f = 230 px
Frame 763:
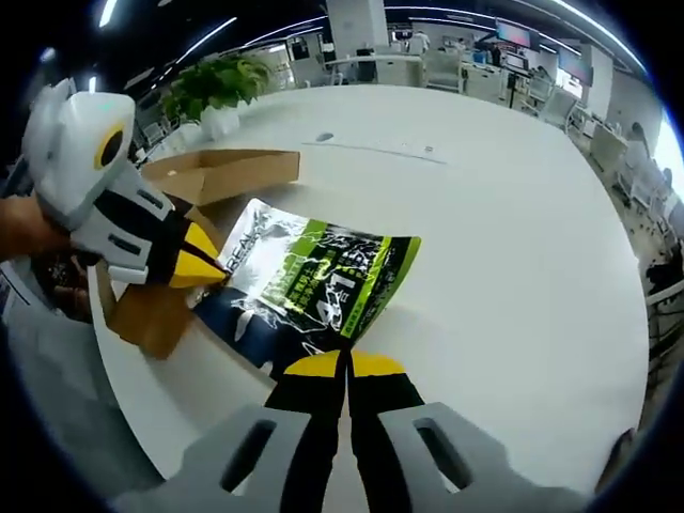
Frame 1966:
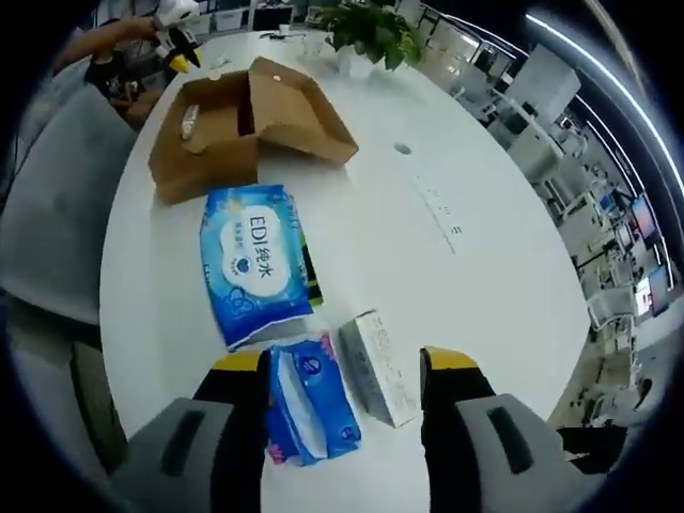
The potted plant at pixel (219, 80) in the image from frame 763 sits 43.5 cm from the camera.
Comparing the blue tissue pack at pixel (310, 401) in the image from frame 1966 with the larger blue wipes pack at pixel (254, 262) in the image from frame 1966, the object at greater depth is the larger blue wipes pack.
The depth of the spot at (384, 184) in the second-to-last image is 29.4 cm.
